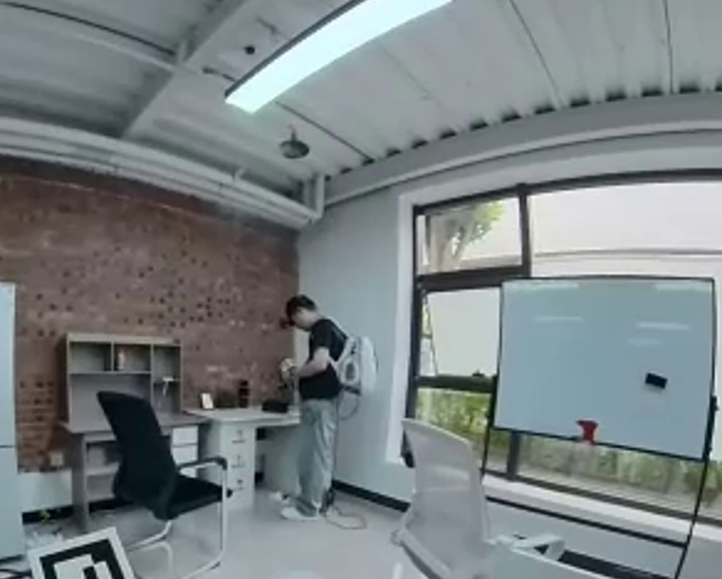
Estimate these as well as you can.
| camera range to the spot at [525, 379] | 2.46 m |
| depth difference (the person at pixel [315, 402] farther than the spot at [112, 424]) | 1.02 m |
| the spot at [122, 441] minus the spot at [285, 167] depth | -1.86 m |
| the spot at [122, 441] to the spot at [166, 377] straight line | 1.15 m |
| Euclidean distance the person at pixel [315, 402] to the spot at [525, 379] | 1.47 m |
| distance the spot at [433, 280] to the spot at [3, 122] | 3.42 m |
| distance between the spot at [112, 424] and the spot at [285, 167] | 2.74 m |
